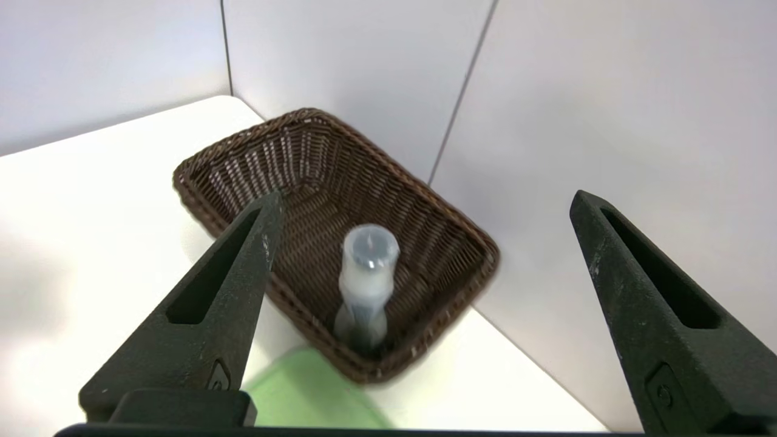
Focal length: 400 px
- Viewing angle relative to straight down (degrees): 44 deg
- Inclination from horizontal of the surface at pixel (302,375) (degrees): 6 deg
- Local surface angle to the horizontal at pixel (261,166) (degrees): 76 deg
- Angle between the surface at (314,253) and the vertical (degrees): 86 deg
